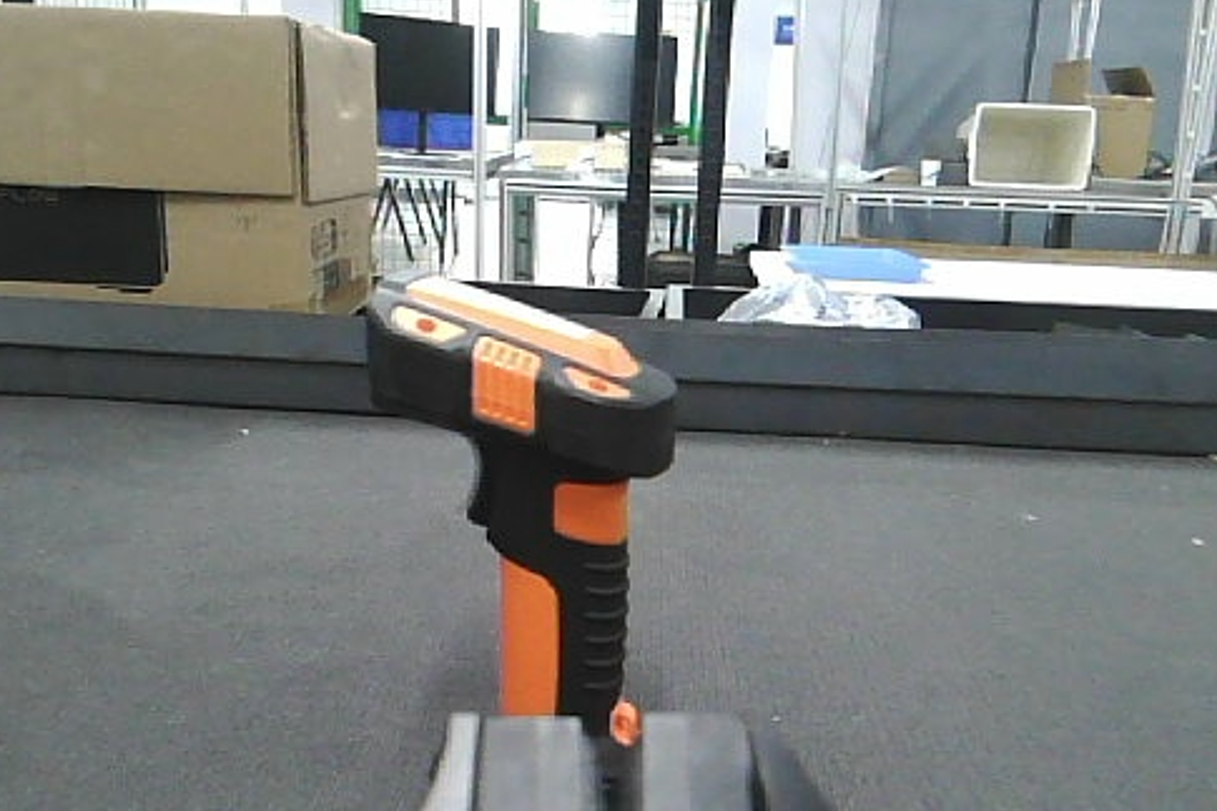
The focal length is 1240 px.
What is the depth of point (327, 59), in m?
1.031
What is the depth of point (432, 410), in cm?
39.2
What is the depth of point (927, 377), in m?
0.950
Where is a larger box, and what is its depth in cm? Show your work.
Location: (3, 146)
Opposite edges: (81, 297), (95, 11)
Span in the image = √((95 − 81)² + (297 − 11)²) = 286 px
True span ≈ 22.0 cm
Distance from the camera = focal length × true span / span in the image = 1240 × 22.0 / 286 = 95.4 cm
